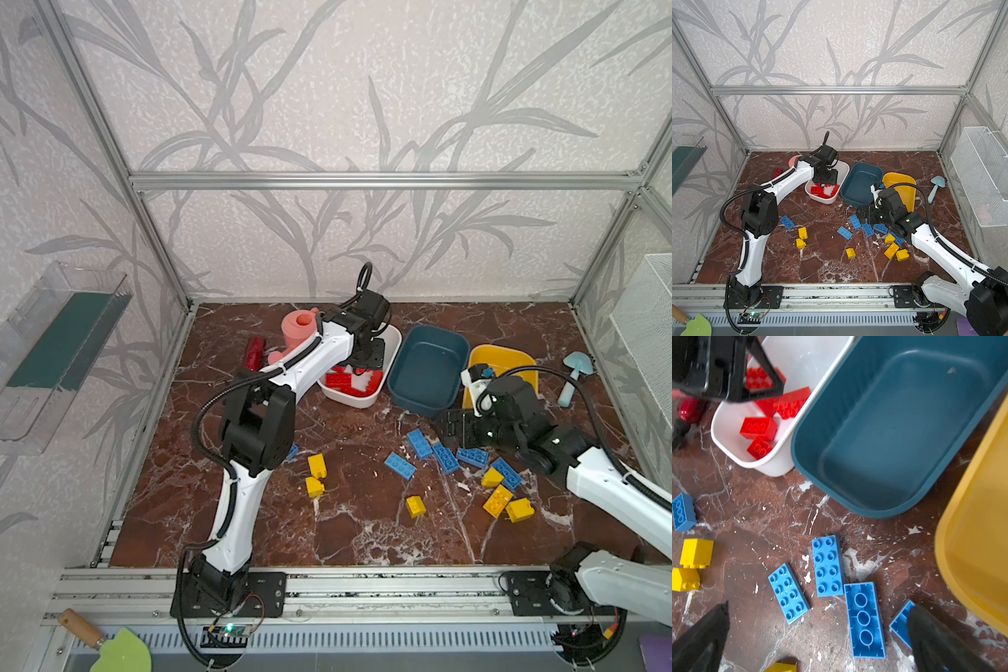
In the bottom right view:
on the wrist cam picture how far up or down is the teal container at [888, 432] from where the fingers aim
Roughly is fine. Up by 6 cm
How far does the arm still need to advance before the fingertips are even with the teal container at [888, 432]? Roughly is fine. 21 cm
Where's the teal container at [888, 432] relative to the claw, left or right? Right
